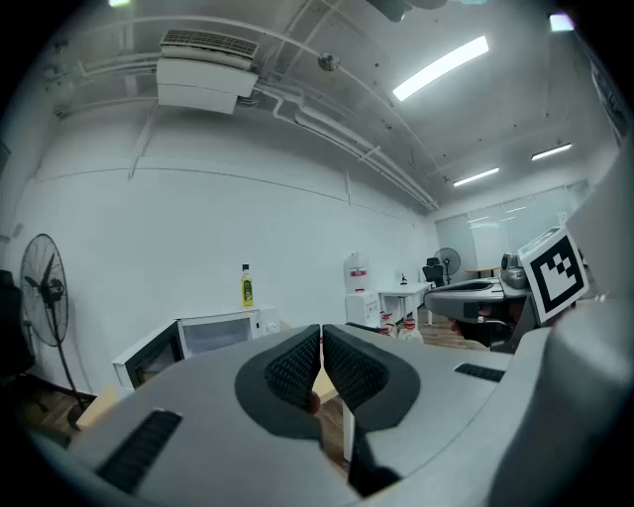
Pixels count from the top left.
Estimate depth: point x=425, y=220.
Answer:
about 4.44 metres
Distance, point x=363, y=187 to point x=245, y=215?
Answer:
about 2.07 metres
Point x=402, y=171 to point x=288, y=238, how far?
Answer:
about 2.41 metres
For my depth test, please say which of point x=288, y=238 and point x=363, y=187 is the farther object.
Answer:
point x=363, y=187
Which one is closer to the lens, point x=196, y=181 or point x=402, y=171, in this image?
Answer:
point x=196, y=181
